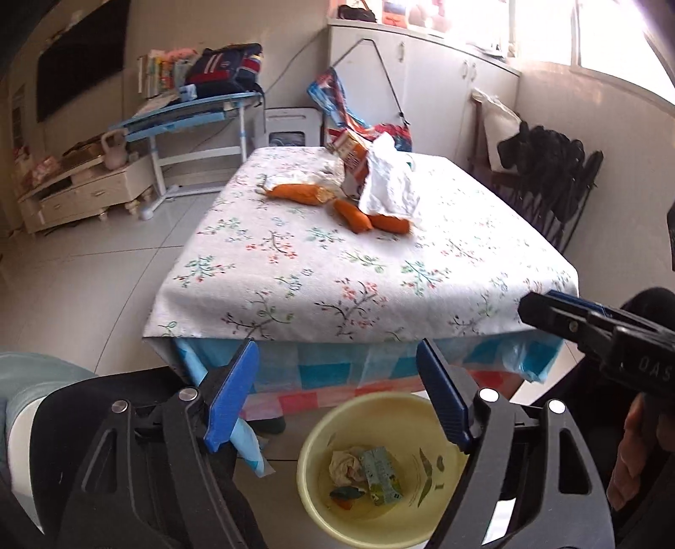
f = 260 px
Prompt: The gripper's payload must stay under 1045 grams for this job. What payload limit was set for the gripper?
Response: 1045 grams

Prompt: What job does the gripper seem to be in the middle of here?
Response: It looks like a tidying job, with litter being put into a plastic bin.

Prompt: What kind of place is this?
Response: It looks like a room in a home, with a tiled floor, white cabinets and a cloth-covered table.

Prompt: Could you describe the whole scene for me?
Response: A gripper with blue-padded jaws is held over a pale yellow bin with a few scraps in it. Behind it is a table with a floral cloth, holding some long orange items, a box and a crumpled white piece of paper or plastic. Further back are a small blue desk with a bag on it, white cabinets and a bright window.

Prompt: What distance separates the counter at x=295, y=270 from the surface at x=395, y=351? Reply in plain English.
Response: Around 132 millimetres.

